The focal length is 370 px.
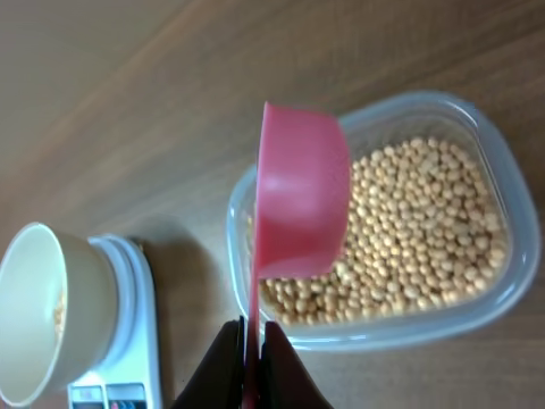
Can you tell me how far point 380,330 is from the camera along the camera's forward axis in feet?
0.60

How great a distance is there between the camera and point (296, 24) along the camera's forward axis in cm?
33.9

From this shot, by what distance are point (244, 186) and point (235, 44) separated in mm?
211

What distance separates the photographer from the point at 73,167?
1.802 ft

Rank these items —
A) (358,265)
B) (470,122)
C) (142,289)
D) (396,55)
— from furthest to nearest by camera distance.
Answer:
(142,289), (396,55), (358,265), (470,122)

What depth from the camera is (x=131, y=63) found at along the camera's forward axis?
50.1cm

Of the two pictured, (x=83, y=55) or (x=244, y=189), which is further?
(x=83, y=55)

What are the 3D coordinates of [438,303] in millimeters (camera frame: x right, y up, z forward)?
(85, -51, 192)

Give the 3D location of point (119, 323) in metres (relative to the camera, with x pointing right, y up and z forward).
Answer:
(-0.149, -0.116, 0.350)

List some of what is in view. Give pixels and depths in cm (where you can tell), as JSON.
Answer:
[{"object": "clear tub", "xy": [508, 194]}, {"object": "scale", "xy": [125, 340], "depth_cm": 35.2}, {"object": "pink scoop", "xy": [299, 194]}]

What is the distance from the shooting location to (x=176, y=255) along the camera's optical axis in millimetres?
377

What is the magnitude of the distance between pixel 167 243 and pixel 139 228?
5.7cm

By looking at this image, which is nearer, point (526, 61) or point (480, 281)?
point (480, 281)

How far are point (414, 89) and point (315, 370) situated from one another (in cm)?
21.4

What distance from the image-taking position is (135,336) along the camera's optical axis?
356 millimetres

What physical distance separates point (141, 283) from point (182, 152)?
14.6 cm

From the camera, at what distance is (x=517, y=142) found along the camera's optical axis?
223 mm

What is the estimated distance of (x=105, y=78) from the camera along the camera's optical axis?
0.54 m
